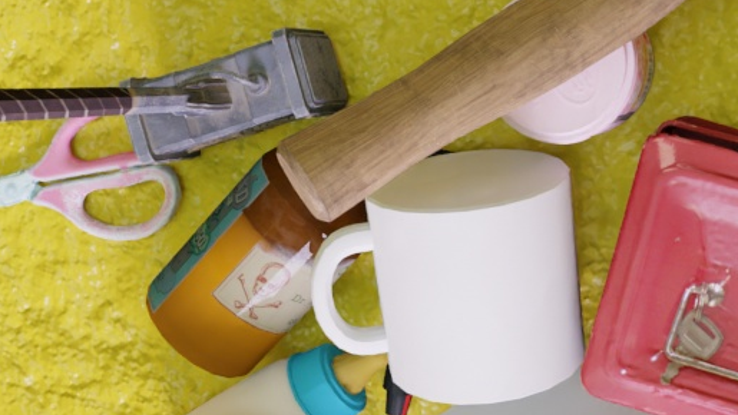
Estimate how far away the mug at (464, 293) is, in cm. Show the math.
Endpoints: (312, 278), (579, 278)
Physical span: about 12.1 cm
Apparent span = 579 - 312 = 267 px
Focal length: about 1310 px
Depth = focal length * physical span / apparent span = 1310 * 12.1 / 267 = 59.4 cm
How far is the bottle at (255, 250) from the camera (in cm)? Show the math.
Endpoints: (360, 205), (209, 373)
Physical span: about 11.0 cm
Apparent span = sqrt((360 - 209)^2 + (373 - 205)^2) = 226 px
Depth = focal length * physical span / apparent span = 1310 * 11.0 / 226 = 63.8 cm
